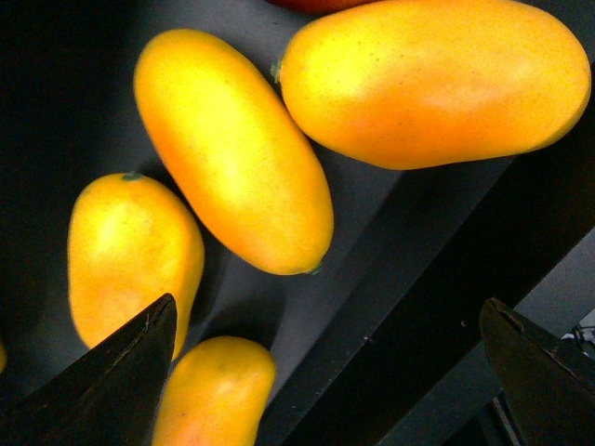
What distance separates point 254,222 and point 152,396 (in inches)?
2.79

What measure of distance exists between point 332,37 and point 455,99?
0.046m

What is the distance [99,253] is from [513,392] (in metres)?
0.159

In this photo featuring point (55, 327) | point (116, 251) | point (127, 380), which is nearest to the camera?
point (127, 380)

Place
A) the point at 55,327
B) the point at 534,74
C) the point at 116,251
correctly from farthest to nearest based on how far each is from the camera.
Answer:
the point at 55,327, the point at 116,251, the point at 534,74

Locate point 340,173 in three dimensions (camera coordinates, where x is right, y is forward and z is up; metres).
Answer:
(0.023, 0.195, 0.029)

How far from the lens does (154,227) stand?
0.164 m

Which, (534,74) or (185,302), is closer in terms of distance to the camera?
(534,74)

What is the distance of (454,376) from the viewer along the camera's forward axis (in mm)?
150

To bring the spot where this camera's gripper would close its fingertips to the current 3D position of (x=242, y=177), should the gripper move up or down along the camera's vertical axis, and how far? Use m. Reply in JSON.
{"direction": "up", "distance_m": 0.041}

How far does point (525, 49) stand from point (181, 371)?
21.2cm

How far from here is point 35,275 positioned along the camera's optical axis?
0.765ft

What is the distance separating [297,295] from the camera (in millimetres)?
223

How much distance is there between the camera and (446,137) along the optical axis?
0.419 feet

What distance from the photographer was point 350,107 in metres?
0.128

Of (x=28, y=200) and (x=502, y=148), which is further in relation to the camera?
(x=28, y=200)

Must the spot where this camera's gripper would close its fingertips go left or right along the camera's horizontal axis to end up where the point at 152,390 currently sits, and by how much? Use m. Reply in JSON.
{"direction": "left", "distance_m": 0.042}

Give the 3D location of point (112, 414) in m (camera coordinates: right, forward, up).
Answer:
(-0.036, 0.071, -0.036)

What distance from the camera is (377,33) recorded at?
0.120 metres

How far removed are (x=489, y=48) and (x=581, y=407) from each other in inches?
4.01

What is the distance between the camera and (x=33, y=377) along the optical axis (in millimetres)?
263

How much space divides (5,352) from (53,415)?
259 mm

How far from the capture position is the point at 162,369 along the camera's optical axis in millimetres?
90

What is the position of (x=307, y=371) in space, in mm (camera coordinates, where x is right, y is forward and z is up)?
(6, 244, -95)

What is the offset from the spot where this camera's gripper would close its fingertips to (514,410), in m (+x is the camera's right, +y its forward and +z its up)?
(0.043, -0.014, -0.021)

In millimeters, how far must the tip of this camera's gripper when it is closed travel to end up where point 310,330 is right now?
138
